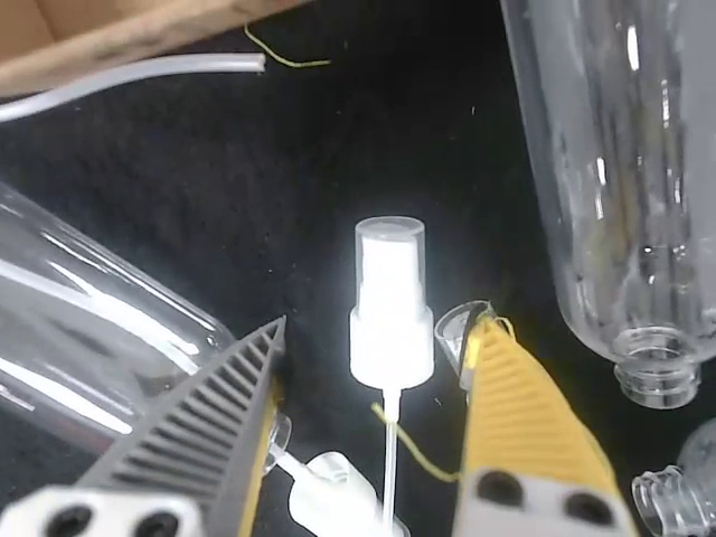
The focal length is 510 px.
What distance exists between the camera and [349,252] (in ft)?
0.470

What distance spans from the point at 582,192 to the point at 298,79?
7.2cm

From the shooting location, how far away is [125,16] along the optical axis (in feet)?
0.404

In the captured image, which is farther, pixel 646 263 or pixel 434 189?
pixel 434 189

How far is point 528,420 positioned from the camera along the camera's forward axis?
0.322 feet

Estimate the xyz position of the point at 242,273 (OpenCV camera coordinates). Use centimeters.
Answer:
(-3.0, 0.3, 14.7)

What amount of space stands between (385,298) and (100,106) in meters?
0.089

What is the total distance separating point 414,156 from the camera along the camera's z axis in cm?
13.4

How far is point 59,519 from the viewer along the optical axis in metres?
0.069

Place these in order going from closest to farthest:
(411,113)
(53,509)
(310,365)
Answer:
(53,509)
(411,113)
(310,365)

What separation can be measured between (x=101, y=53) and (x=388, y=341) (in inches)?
3.57

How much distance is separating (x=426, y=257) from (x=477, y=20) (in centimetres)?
6.2

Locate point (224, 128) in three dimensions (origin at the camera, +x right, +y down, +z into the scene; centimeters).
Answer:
(-3.1, -3.5, 13.3)

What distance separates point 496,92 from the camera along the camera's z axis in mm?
130

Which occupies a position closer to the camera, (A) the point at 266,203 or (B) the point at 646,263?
(B) the point at 646,263

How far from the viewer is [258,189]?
0.138 m

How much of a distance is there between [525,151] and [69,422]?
0.133 meters

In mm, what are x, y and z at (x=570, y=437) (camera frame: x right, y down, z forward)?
(40, 32, 92)

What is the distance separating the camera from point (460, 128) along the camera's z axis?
5.20 inches

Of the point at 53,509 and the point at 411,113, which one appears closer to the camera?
the point at 53,509

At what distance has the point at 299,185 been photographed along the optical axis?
137mm

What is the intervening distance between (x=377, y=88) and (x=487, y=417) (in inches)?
3.24

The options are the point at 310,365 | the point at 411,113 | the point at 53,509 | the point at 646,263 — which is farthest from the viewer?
the point at 310,365
